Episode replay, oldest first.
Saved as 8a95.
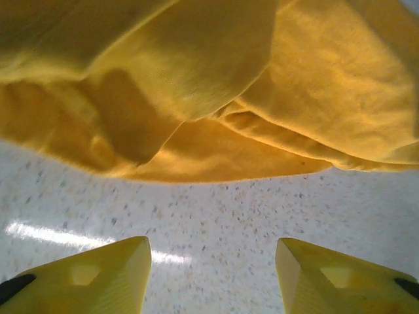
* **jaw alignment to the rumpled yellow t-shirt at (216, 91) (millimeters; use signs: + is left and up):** -1, 46
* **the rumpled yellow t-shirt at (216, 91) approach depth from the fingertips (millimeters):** 52
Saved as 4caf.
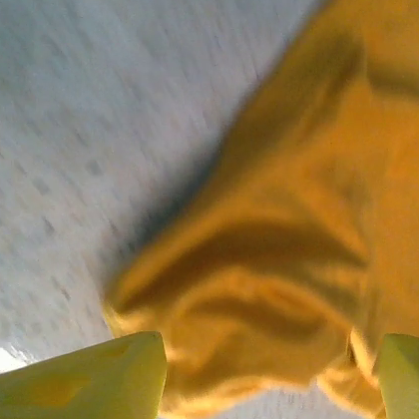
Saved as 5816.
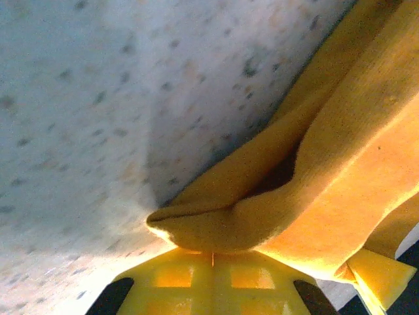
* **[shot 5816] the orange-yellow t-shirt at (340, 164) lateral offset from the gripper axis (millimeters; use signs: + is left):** -35
